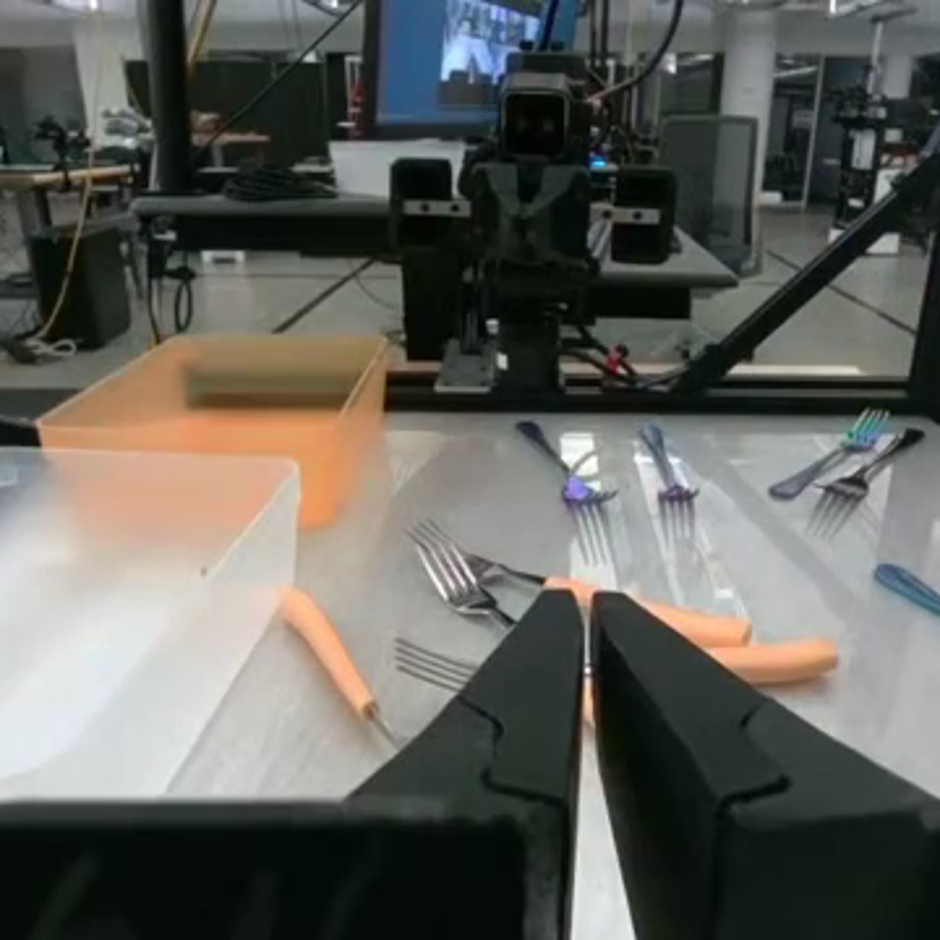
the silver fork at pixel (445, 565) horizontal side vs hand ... Left
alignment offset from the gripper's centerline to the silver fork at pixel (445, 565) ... 2.0 inches left, 6.6 inches down
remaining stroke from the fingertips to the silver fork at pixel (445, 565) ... 14.2 inches
